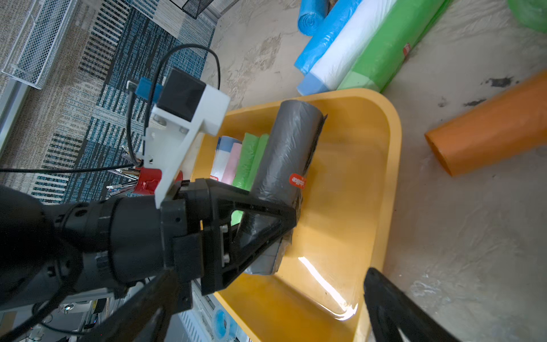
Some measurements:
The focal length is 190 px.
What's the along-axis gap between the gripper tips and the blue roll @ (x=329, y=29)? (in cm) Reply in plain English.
Projected onto the approach axis, the distance from the fingertips to the blue roll @ (x=329, y=29) comes to 26.3 cm.

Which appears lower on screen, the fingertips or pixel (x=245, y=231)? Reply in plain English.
The fingertips are lower in the frame.

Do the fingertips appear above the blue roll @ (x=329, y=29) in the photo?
No.

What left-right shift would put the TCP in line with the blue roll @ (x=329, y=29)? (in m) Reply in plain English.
The left-right offset of the blue roll @ (x=329, y=29) with respect to the end effector is 0.082 m to the right.

